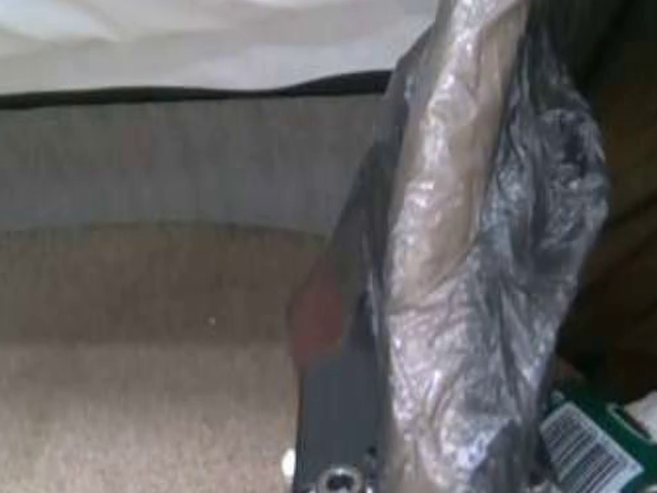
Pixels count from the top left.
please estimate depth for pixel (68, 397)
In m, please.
0.560 metres.
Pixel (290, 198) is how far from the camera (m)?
0.606 metres.
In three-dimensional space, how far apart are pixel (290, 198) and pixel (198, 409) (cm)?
16.8 centimetres.
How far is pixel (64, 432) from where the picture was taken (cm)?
54.4 centimetres.
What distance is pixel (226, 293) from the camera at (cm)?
61.0 centimetres.
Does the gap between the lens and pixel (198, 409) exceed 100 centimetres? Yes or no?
No.
